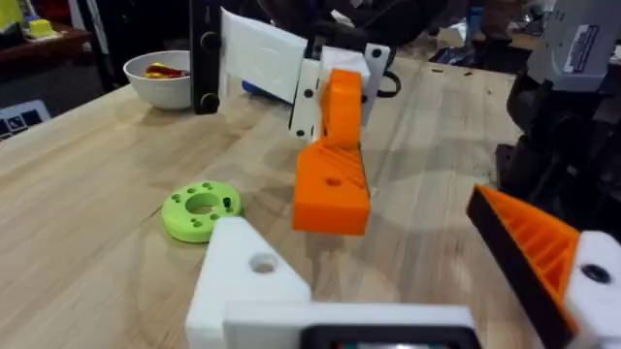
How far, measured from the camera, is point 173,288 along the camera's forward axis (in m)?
0.334

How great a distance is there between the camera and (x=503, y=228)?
0.182 metres

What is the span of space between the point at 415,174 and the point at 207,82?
30.6cm

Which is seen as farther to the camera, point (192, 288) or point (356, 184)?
point (192, 288)

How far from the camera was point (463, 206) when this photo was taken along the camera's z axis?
0.451m

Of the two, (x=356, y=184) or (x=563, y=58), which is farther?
(x=563, y=58)

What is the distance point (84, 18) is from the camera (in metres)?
2.351

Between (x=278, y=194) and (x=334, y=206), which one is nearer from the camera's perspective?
(x=334, y=206)

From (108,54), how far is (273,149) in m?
2.655

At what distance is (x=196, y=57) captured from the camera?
0.343 metres

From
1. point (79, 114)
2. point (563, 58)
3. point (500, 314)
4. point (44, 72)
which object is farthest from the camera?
point (44, 72)

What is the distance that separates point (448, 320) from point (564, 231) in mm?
97

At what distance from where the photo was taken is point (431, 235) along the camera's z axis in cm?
40.5

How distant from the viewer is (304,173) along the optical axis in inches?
7.58

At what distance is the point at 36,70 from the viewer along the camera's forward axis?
122.55 inches

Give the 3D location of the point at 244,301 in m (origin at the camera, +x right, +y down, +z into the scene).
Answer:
(-0.020, 0.040, 0.114)

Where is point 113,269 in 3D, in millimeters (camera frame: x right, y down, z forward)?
(-192, 90, 348)

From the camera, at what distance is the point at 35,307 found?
312 mm

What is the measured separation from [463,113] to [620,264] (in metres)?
0.562

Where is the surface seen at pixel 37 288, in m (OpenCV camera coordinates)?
(-0.252, 0.103, 0.328)

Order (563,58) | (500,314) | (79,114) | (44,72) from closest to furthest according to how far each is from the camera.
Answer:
(500,314), (563,58), (79,114), (44,72)

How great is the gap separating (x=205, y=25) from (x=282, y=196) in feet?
0.701

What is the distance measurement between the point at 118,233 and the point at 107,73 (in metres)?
2.693
